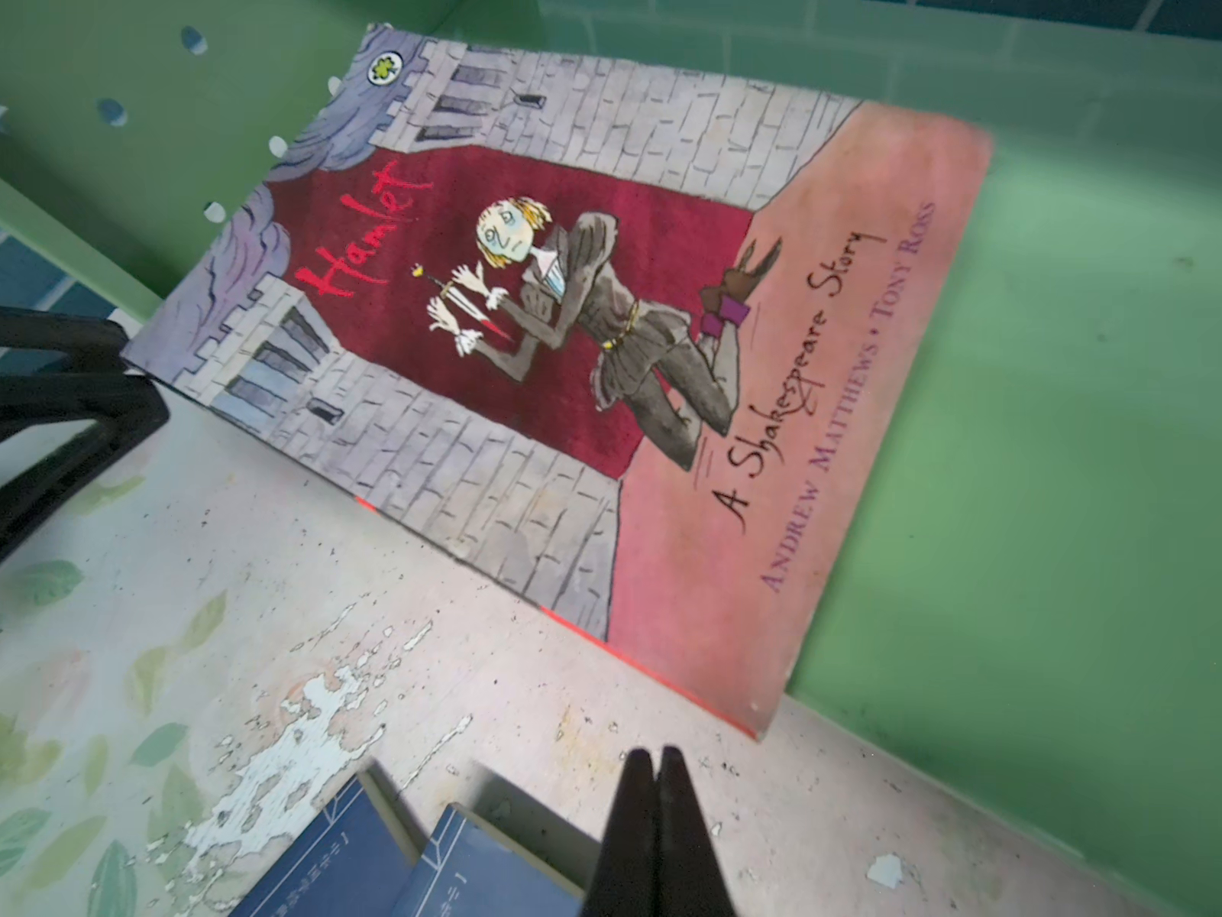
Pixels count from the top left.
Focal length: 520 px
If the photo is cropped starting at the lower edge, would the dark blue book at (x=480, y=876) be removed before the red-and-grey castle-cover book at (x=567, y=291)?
yes

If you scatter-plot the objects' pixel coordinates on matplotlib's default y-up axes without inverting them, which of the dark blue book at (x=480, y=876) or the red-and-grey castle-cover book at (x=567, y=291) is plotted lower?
the red-and-grey castle-cover book

